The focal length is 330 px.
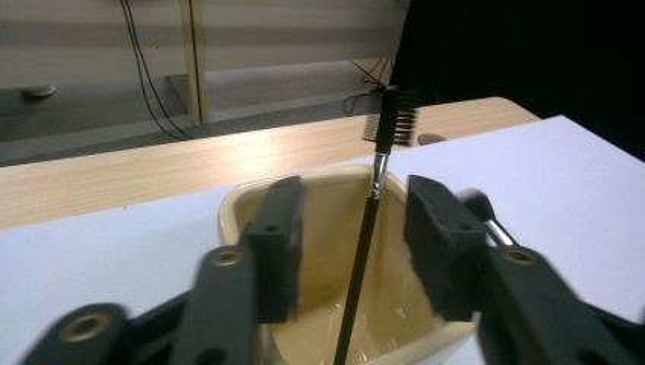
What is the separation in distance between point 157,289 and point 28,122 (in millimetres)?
1520

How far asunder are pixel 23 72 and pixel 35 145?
12.02 inches

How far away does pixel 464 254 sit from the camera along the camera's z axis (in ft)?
0.240

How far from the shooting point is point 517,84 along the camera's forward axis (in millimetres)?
1093

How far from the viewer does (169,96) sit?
5.104ft

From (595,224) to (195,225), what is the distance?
0.374 meters

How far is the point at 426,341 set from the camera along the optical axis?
7.9 centimetres

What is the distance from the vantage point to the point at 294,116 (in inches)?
64.69

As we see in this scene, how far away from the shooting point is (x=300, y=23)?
1.403 metres

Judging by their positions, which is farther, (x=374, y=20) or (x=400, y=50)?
(x=374, y=20)

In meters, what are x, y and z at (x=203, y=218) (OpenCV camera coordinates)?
(-0.091, 0.027, 0.249)

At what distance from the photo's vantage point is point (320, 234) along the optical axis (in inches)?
6.61

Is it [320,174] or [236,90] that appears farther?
[236,90]

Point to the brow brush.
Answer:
[362,257]

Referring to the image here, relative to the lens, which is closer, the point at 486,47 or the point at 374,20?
the point at 486,47

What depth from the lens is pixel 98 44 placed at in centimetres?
105.4

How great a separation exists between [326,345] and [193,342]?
0.161 m

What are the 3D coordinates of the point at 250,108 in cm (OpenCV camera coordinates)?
(-35.7, -36.3, 162.0)
